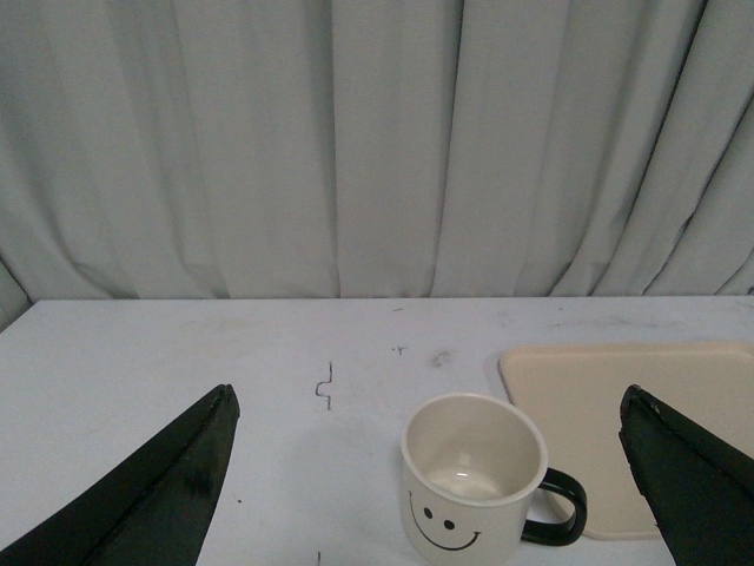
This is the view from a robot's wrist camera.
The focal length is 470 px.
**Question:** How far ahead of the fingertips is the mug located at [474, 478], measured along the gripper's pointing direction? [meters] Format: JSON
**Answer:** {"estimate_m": 0.18}

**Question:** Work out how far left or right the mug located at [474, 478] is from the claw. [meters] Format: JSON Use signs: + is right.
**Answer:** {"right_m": 0.07}

